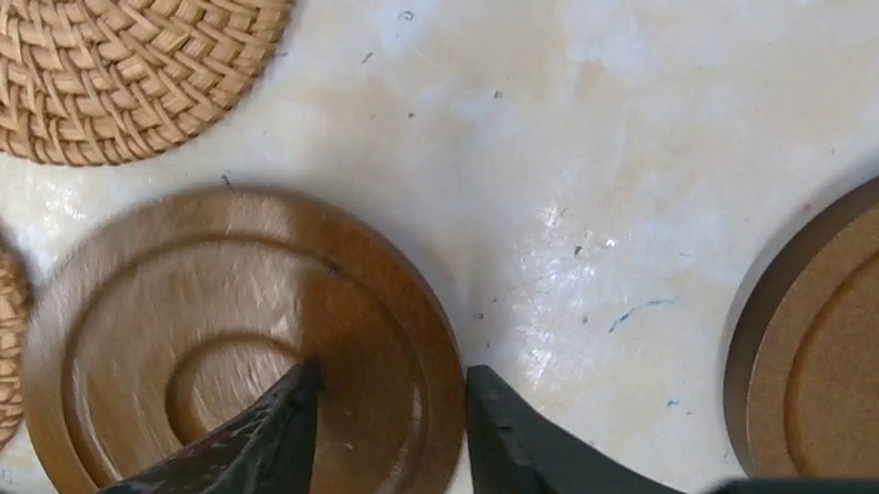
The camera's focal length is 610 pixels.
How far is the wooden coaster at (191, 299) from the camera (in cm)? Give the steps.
Real span ≈ 10.6 cm
Edges: (40, 297), (458, 444)
Span in pixels = √((458 - 40)² + (444 - 297)²) = 443 px
Depth = focal length · real span / span in pixels = 610 · 10.6 / 443 = 14.6 cm
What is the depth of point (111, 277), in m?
0.139
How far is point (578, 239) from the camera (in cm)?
14.5
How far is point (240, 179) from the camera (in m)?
0.141
